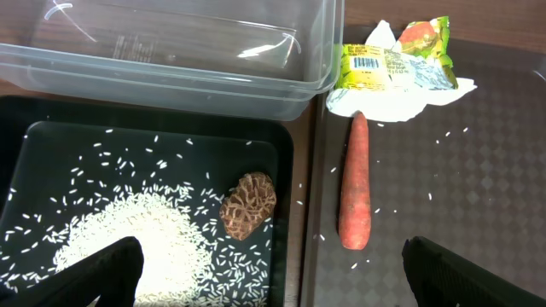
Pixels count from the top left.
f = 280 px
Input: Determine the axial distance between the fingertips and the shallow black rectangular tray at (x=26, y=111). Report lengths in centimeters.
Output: 17.4 cm
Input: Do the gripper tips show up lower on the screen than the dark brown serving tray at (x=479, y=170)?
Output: yep
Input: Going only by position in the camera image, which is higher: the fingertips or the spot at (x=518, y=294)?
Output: the fingertips
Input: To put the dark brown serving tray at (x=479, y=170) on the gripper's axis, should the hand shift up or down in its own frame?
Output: down
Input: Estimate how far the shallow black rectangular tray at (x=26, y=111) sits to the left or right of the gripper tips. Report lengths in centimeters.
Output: left 23.0 cm
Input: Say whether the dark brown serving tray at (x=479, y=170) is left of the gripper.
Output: nope
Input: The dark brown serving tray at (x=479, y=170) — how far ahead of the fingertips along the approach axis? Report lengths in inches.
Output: 7.5 in
